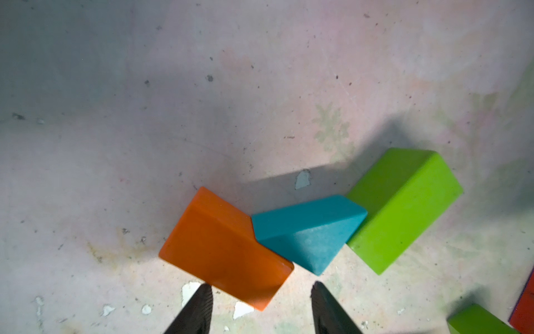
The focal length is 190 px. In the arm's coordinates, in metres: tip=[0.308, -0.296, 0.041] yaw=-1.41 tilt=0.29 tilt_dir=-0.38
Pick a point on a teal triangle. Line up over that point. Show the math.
Teal triangle: at (306, 231)
Going straight down, the gripper lands at: (263, 279)
Offset right in the picture ≈ 0.019 m
Offset up in the picture ≈ 0.026 m
Picture right, in the arm's axes = (cos(yaw), sin(yaw)) = (cos(-1.41), sin(-1.41)) = (0.160, -0.987)
Picture up, in the arm's axes = (-sin(yaw), cos(yaw)) = (0.987, 0.160)
Move = offset right * picture right + offset up * picture up = 0.019 * (0.160, -0.987) + 0.026 * (0.987, 0.160) = (0.029, -0.015) m
New position = tip + move = (0.308, -0.296) + (0.029, -0.015) = (0.337, -0.311) m
Length of the move = sqrt(0.029^2 + (-0.015)^2) = 0.033 m
Lined up before the move (within 0.02 m)? 0.033 >= 0.02, so no
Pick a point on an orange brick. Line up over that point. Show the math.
Orange brick: at (222, 245)
Going straight down, the gripper lands at: (263, 279)
Offset right in the picture ≈ -0.020 m
Offset up in the picture ≈ 0.023 m
Picture right, in the arm's axes = (cos(yaw), sin(yaw)) = (cos(-1.41), sin(-1.41)) = (0.160, -0.987)
Picture up, in the arm's axes = (-sin(yaw), cos(yaw)) = (0.987, 0.160)
Move = offset right * picture right + offset up * picture up = -0.020 * (0.160, -0.987) + 0.023 * (0.987, 0.160) = (0.020, 0.023) m
New position = tip + move = (0.308, -0.296) + (0.020, 0.023) = (0.328, -0.273) m
Length of the move = sqrt(0.020^2 + 0.023^2) = 0.030 m
Lined up before the move (within 0.02 m)? 0.030 >= 0.02, so no
